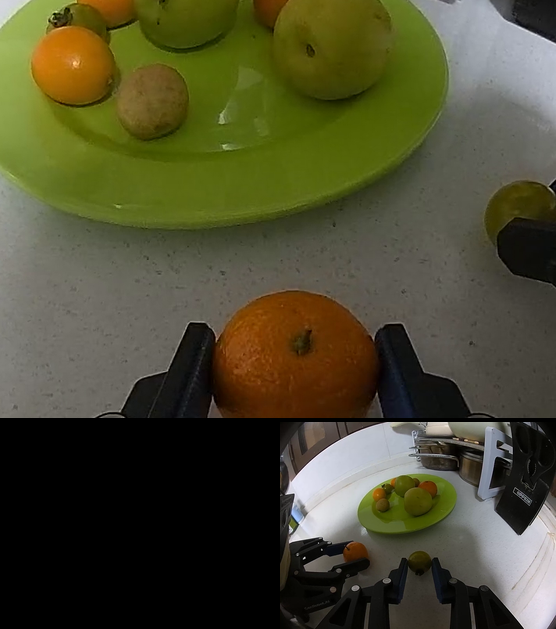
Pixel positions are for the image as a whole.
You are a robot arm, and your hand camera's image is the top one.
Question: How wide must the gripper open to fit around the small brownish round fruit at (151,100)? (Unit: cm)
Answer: about 2.8 centimeters

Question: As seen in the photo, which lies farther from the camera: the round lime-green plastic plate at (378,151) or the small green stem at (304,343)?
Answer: the round lime-green plastic plate

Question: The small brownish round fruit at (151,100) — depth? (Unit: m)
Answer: about 0.168 meters

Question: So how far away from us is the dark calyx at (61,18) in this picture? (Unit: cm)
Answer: about 18.9 centimeters

